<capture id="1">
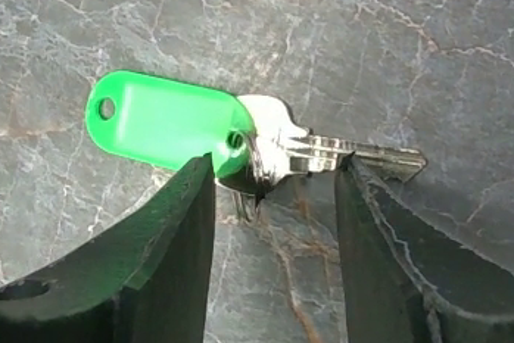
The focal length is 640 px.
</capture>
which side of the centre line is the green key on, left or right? Left
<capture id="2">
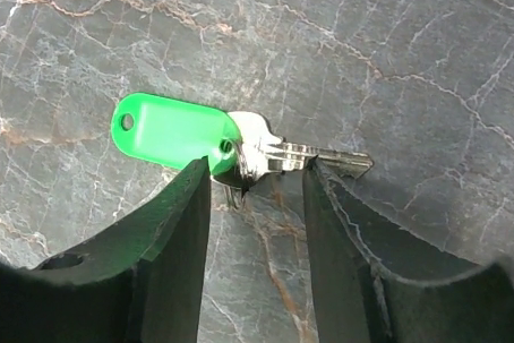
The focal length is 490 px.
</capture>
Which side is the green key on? Left
